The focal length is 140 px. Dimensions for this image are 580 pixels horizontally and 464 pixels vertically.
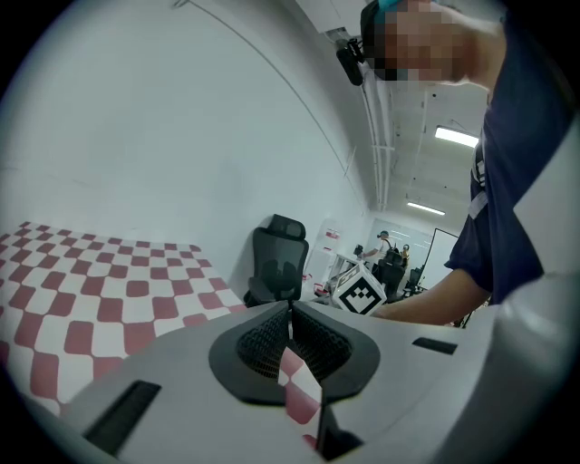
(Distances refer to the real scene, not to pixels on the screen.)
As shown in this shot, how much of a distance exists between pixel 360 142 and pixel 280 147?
197.5cm

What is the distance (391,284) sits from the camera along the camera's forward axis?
68.75 inches

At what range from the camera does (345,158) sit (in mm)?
1826

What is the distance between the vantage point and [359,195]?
9.230 ft

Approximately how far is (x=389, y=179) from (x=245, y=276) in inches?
124.72

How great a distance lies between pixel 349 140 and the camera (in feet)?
5.781

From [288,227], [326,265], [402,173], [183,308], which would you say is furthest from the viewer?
[402,173]

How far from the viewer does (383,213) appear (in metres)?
4.048

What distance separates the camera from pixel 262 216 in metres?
1.050

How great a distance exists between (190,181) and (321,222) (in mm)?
1561

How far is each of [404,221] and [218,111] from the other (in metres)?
5.084

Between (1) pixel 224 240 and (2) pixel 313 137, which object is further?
(2) pixel 313 137

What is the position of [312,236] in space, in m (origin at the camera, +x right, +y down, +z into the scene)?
(0.300, 0.070, 1.764)

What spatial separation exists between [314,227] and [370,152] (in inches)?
93.36

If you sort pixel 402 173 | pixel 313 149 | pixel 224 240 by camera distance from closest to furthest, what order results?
pixel 224 240, pixel 313 149, pixel 402 173

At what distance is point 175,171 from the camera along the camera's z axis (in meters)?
0.526

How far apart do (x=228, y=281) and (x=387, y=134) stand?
2.564 meters

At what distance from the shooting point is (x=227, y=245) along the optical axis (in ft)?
2.914

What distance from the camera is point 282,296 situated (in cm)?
107.1

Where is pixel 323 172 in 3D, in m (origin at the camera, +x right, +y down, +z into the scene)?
(0.410, -0.698, 1.513)

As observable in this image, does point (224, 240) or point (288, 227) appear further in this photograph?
point (288, 227)

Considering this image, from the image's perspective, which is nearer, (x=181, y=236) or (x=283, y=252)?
(x=181, y=236)

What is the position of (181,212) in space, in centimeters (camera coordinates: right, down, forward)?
(-56.7, -10.1, 61.0)
